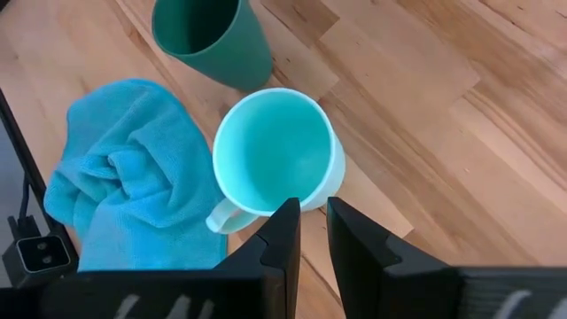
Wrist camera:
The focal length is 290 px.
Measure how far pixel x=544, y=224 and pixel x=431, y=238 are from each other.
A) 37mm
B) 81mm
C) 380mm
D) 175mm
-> B) 81mm
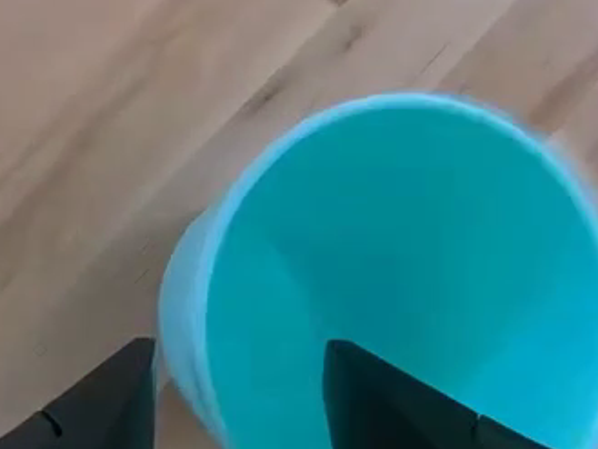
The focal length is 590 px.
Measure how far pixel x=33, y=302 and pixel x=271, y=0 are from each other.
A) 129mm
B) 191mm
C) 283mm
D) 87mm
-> A) 129mm
